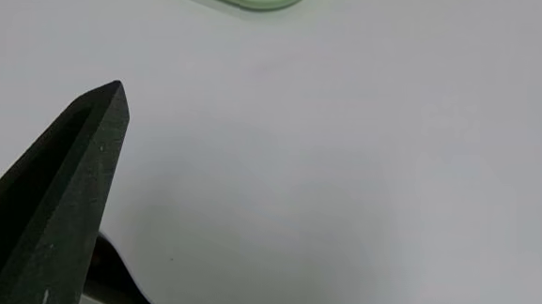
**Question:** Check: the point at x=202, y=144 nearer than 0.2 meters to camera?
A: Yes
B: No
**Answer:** B: No

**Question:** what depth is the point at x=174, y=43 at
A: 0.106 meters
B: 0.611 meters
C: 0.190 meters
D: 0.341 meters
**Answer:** D: 0.341 meters

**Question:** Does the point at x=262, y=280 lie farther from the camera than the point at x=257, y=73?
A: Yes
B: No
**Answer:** B: No

